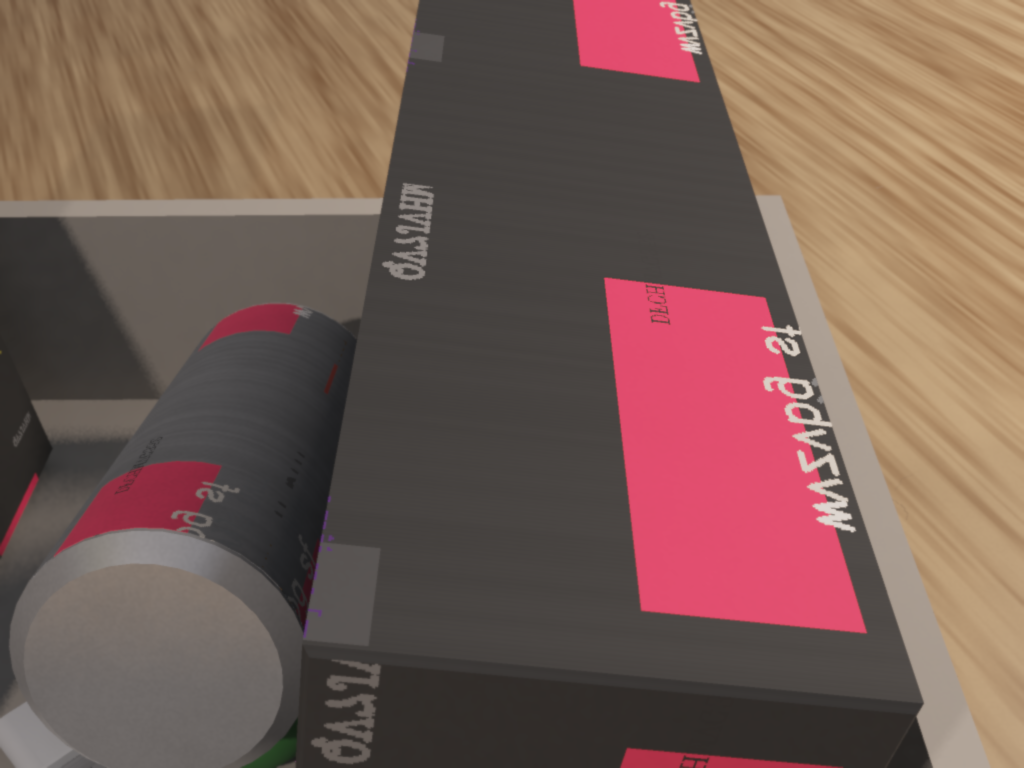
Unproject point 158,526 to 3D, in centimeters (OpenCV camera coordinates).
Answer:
(-6.0, 2.4, 19.9)

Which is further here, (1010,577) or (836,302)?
(836,302)

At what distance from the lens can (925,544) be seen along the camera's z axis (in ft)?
1.140

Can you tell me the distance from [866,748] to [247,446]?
150 millimetres

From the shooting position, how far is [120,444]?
0.382m

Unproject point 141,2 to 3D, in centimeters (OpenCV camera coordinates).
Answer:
(-22.6, -23.3, 71.2)

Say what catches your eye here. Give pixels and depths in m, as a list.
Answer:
- can (195, 557): 0.197 m

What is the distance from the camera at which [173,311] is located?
0.378m

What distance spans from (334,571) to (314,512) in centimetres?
12.2

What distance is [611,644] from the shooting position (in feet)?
0.365

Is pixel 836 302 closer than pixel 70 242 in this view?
No

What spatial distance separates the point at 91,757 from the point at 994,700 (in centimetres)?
22.3

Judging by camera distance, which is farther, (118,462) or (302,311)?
(302,311)

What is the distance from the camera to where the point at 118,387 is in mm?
397

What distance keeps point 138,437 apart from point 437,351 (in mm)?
124

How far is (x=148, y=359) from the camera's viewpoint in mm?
390

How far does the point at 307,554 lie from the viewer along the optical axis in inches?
8.67

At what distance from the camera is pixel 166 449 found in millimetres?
229
